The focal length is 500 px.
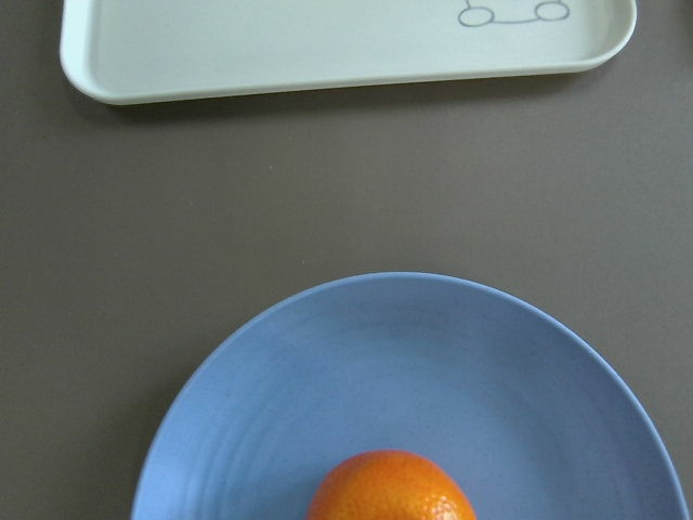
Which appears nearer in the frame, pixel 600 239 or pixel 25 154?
pixel 600 239

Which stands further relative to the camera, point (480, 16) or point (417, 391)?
point (480, 16)

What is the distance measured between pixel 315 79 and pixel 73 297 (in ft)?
0.560

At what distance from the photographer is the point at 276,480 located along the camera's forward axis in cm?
23.1

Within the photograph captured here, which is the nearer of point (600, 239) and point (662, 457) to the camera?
point (662, 457)

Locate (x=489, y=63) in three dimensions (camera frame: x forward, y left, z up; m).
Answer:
(0.271, -0.077, 0.105)

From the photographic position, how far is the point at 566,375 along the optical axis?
217 mm

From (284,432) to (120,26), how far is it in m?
0.245

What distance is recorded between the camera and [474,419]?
0.232 metres

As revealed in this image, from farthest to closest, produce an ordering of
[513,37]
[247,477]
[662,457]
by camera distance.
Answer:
[513,37]
[247,477]
[662,457]

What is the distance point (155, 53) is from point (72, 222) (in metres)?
0.105

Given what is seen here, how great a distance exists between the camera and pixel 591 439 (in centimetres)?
21.6

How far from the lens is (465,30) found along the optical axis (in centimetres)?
27.6

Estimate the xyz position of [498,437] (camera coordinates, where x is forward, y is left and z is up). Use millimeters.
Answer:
(229, -69, -82)

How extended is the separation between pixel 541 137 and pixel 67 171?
0.257 metres

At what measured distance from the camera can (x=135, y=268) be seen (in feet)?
0.857

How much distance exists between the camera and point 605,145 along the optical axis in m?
0.261

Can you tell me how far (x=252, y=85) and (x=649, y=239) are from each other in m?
0.218

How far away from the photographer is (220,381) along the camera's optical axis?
0.730 ft

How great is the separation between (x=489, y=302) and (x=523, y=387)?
0.044m

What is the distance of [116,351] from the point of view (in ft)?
0.829

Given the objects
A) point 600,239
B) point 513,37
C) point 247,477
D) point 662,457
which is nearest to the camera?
point 662,457

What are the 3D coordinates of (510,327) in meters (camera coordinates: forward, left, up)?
(0.221, -0.072, -0.031)
